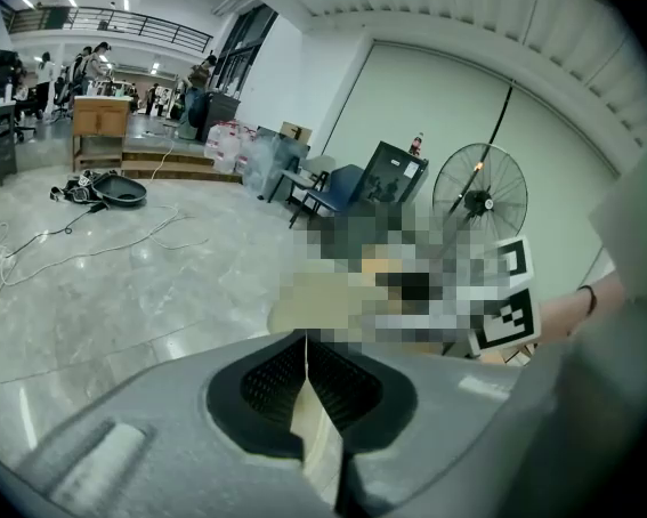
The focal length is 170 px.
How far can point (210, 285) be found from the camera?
2.547 feet

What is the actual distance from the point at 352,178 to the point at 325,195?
32.3 cm

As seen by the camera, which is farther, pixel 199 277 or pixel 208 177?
pixel 208 177

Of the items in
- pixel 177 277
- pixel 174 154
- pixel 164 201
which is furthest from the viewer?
pixel 174 154

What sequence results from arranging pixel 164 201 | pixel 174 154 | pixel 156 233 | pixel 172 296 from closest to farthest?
pixel 172 296
pixel 156 233
pixel 164 201
pixel 174 154

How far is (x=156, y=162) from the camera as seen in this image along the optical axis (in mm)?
1229

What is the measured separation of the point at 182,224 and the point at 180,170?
99.1 centimetres

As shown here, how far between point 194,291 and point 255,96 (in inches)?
138.75

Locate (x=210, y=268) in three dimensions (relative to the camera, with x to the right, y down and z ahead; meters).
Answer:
(-0.632, 0.063, 0.853)

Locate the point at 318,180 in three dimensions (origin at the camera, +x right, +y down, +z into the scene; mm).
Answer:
(-38, -792, 1638)

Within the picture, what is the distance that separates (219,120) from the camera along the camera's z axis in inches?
77.47

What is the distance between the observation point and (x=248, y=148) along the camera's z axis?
189.0cm

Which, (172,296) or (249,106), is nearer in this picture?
(172,296)

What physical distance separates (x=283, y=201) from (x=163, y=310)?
6.524 ft

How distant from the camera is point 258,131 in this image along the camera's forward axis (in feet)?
5.607

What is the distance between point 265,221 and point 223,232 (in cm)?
48.6

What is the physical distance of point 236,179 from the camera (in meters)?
2.006

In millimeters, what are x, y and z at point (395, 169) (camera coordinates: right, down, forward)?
(527, -632, 1106)

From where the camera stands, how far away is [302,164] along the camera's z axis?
1917 mm

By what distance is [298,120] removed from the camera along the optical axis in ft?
6.376

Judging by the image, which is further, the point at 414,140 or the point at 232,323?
the point at 414,140

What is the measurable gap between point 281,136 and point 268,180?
0.527 meters

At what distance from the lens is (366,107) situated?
166.8 centimetres
